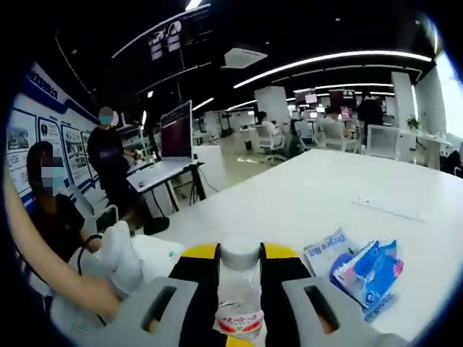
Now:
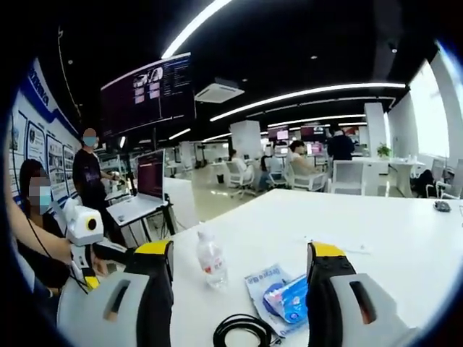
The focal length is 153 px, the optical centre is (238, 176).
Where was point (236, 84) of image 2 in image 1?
[258, 47]
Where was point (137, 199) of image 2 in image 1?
[161, 164]
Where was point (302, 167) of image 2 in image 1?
[334, 130]
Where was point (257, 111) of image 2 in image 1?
[282, 76]
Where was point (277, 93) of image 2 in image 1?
[302, 57]
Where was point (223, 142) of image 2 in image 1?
[248, 110]
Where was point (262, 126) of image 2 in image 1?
[287, 92]
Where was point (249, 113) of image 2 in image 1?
[274, 79]
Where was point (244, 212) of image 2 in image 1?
[284, 171]
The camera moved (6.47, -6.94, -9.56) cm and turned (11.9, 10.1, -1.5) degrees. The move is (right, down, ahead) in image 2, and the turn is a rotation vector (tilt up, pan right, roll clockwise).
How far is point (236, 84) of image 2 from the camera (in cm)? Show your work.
Match in image 1: (258, 47)
Lens distortion: too large to triangulate
Depth ≈ 294.4 cm
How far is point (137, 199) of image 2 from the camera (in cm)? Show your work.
Match in image 1: (161, 164)
Lens distortion: too large to triangulate
Depth ≈ 71.3 cm
